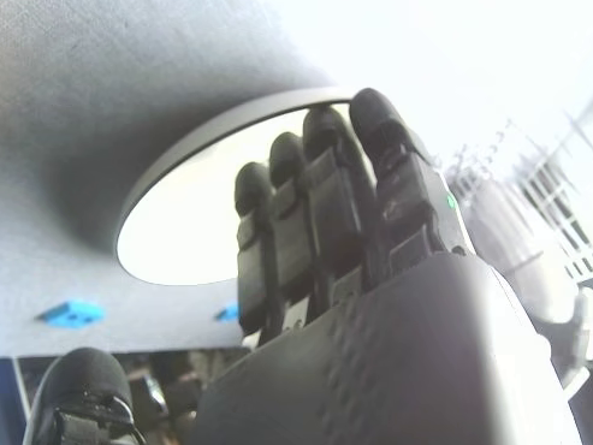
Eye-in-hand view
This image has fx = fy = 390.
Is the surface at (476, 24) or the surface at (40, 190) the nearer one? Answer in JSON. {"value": "surface at (40, 190)"}
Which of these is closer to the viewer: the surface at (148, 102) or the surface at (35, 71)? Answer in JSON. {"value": "surface at (35, 71)"}
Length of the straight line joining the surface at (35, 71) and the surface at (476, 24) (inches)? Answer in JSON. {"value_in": 8.4}
